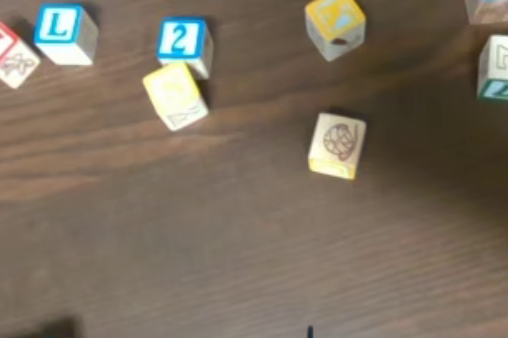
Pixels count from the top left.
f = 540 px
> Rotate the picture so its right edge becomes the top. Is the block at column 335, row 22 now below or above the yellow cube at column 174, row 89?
above
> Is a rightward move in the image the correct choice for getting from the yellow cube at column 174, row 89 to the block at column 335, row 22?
yes
